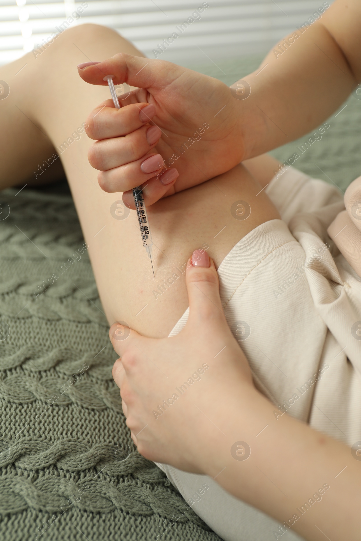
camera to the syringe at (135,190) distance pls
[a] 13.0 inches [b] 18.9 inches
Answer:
a
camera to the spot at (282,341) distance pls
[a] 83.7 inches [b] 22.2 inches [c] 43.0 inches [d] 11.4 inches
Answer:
d
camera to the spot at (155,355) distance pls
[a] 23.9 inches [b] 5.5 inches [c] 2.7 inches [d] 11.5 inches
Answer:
d
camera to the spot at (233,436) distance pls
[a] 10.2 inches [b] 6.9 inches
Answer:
a
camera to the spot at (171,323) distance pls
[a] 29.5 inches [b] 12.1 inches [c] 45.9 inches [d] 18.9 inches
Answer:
b
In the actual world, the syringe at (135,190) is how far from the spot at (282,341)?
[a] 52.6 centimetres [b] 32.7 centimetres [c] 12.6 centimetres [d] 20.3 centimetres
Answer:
c
